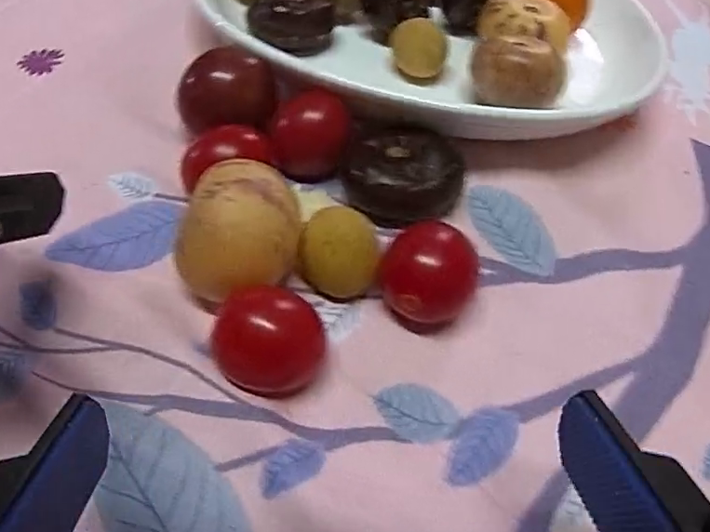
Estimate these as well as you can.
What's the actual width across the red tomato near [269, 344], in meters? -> Somewhere near 0.030m.
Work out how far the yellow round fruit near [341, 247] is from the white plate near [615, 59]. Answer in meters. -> About 0.210m apart.
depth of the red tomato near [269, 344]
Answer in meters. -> About 0.143m from the camera.
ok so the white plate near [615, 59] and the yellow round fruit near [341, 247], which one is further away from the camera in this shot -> The white plate is more distant.
